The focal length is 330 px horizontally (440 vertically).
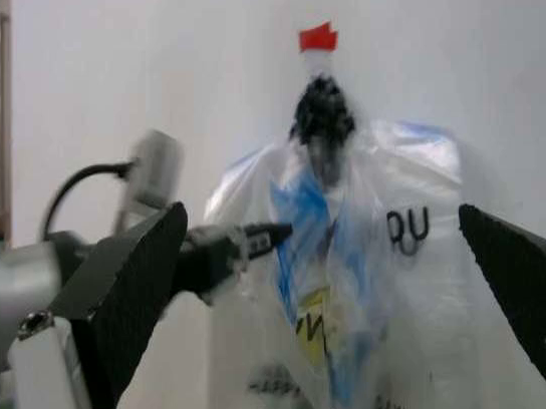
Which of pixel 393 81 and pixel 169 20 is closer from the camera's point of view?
pixel 393 81

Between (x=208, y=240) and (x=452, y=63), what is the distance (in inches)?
13.89

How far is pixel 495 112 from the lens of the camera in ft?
1.237

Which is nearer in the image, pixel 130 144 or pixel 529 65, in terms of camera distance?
pixel 529 65

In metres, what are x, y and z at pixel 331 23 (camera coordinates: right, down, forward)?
(0.085, -0.197, 0.470)

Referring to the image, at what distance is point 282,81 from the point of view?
0.502 m

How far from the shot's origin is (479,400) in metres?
0.343

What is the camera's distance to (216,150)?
0.552 metres

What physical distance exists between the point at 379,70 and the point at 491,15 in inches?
5.36

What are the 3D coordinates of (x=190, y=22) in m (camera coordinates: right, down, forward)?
(-0.146, -0.242, 0.584)

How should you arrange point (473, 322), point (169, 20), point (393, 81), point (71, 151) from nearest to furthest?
point (473, 322) → point (393, 81) → point (169, 20) → point (71, 151)

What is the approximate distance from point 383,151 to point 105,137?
54.7 cm

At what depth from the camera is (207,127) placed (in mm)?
561

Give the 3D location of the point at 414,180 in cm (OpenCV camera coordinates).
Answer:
(17.0, -2.1, 38.4)

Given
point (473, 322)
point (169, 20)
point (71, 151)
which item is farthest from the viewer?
point (71, 151)

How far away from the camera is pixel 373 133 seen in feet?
1.358

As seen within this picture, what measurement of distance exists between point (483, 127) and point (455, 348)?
20.0 centimetres

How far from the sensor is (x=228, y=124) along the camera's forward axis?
54.3 centimetres

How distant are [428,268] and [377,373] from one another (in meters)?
0.115

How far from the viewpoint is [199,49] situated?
1.881 feet

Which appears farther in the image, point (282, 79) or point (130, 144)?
point (130, 144)

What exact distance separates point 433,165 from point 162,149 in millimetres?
299

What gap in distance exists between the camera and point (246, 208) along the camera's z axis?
1.537ft
